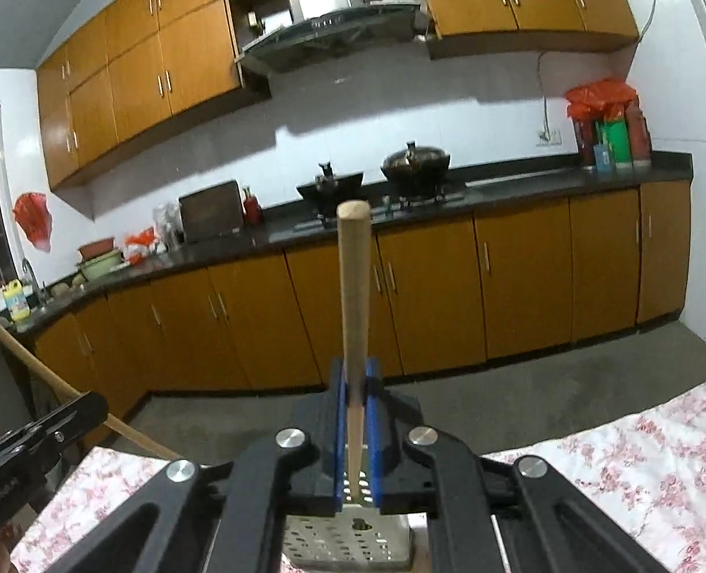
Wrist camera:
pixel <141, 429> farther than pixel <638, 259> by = 0.38 m
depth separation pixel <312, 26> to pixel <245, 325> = 0.38 m
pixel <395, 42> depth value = 1.54 m
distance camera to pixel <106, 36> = 1.31 m
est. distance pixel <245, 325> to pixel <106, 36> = 1.93 m
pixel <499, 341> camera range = 1.45 m
